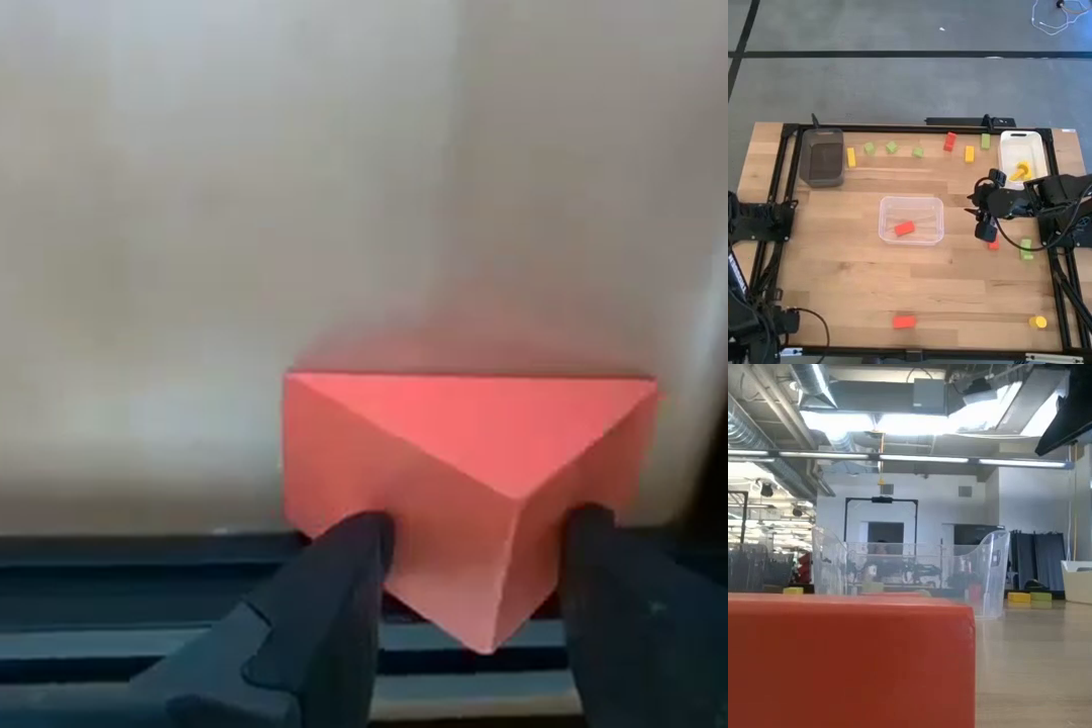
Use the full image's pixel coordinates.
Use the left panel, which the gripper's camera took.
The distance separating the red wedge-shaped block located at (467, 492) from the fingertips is 15 mm.
